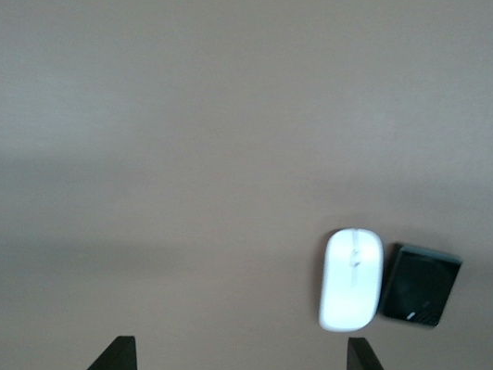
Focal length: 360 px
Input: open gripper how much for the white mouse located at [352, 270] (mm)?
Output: 59
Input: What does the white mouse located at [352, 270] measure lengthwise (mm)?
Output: 111
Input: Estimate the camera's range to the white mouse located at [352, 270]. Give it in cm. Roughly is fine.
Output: 36
